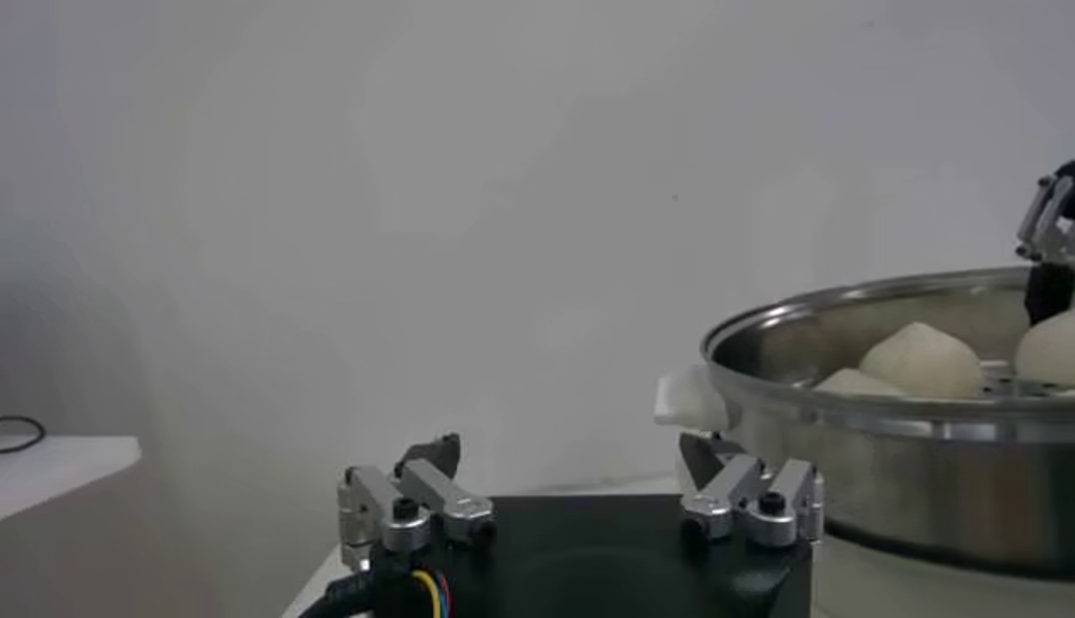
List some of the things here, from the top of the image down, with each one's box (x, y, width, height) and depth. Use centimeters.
1. metal steamer pot: [702, 269, 373, 310]; 21.8 cm
2. white steamed bun: [860, 322, 124, 76]; 37.4 cm
3. white steamed bun: [815, 369, 90, 27]; 34.0 cm

